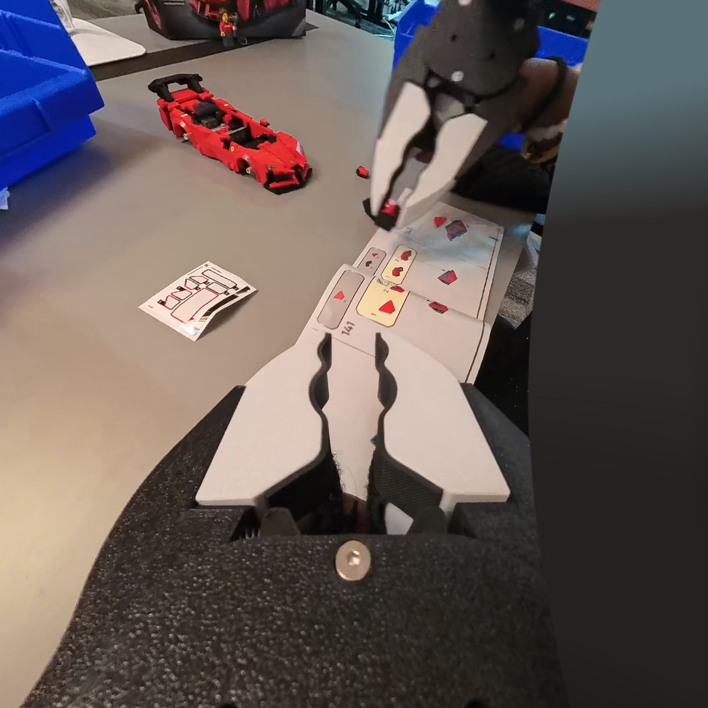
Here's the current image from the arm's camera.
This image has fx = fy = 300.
From the lens, point column 473, row 434 is about 8 cm away.
The distance between the lens and point column 221, row 285 is 24 cm.
The distance from the camera to point column 38, row 391 is 18 cm.
The camera depth at point column 499, row 29 is 20 cm.
The distance of point column 473, row 434 from point column 167, row 397 is about 18 cm.
Along the camera's viewing axis, point column 8, row 460 is 16 cm out.
Point column 167, row 397 is at a depth of 19 cm.
Measured point to point, point column 385, row 521 and point column 221, row 285 are 20 cm apart.
